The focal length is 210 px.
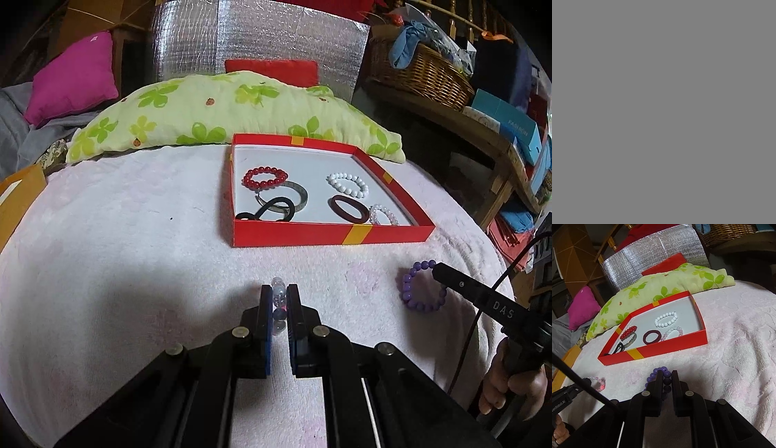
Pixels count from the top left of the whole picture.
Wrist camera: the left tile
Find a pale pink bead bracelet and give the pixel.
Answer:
(383, 214)

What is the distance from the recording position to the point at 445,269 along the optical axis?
0.157 meters

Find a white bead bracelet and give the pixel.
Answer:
(349, 185)

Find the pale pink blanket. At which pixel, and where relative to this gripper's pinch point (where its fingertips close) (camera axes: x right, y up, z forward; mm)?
[138,259], offset (-129, 13, 37)

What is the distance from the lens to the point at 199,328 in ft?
0.447

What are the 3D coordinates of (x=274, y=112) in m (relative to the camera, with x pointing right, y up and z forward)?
(-0.005, 0.258, 0.387)

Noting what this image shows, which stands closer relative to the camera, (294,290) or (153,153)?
(294,290)

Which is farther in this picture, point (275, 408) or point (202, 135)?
point (202, 135)

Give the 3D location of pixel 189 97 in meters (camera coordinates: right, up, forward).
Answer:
(-0.181, 0.293, 0.347)

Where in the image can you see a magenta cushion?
(72, 80)

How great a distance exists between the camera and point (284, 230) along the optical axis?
18.9 centimetres

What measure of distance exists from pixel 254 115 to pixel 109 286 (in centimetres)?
39.0

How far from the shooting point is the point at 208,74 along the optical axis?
71.9 cm

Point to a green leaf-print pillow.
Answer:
[207,110]

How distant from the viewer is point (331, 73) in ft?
2.509

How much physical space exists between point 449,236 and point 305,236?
278 mm

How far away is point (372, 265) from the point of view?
0.203 meters

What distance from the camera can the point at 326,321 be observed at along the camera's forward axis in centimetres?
15.4

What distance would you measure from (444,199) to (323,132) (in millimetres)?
355

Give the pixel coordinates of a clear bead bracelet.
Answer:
(278, 300)

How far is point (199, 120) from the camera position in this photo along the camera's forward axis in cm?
35.3

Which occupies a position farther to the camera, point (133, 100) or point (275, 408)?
point (133, 100)

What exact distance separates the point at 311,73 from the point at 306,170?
0.768m
